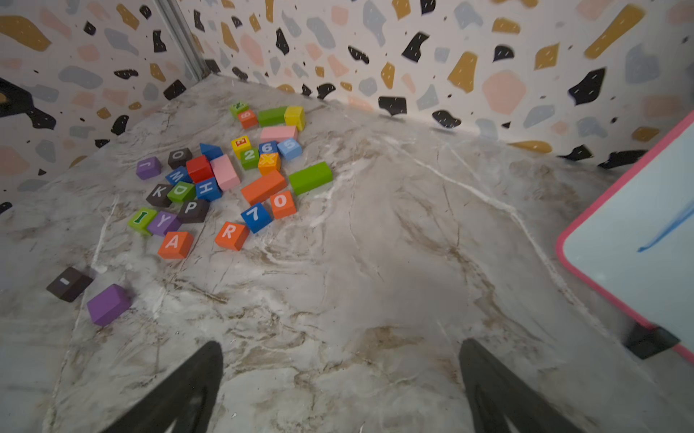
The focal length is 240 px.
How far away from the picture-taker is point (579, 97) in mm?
323

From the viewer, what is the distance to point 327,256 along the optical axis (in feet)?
0.97

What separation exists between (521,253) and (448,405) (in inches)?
6.80

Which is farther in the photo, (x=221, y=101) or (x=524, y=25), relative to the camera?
(x=221, y=101)

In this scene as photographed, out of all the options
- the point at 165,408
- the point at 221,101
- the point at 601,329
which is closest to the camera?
the point at 165,408

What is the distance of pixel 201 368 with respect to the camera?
0.269ft

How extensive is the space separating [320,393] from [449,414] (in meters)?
0.11

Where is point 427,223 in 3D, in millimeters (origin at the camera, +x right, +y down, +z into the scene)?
(109, 10, 309)

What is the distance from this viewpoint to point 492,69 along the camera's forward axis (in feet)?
1.15

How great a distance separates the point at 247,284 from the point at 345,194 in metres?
0.17

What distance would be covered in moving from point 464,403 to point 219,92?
650 millimetres

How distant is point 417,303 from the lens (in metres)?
0.25

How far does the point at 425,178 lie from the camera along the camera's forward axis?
1.152ft

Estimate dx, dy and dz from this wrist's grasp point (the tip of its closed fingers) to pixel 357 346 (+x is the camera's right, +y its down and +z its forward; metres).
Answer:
(0.014, 0.069, 0.141)

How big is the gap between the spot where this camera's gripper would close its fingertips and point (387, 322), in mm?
166

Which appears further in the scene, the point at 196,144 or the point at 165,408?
the point at 196,144

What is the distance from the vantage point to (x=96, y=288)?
296 millimetres

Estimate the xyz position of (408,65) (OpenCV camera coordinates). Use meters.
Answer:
(0.110, -0.229, 0.399)

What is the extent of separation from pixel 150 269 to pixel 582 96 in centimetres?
59.4

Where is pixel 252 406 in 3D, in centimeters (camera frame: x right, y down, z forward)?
(-7.9, 15.9, 21.7)

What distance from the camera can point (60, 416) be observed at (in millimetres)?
225

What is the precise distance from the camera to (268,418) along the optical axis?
21.1 cm

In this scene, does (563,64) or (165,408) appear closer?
(165,408)

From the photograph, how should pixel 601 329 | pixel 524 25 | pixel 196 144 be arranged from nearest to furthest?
pixel 601 329 → pixel 524 25 → pixel 196 144

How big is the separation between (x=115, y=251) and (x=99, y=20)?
1.460 ft

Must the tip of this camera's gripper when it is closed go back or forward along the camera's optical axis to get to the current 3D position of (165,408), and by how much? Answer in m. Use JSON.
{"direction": "back", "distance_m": 0.029}

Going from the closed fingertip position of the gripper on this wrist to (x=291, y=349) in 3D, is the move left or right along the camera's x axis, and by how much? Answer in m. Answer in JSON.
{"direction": "left", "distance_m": 0.050}
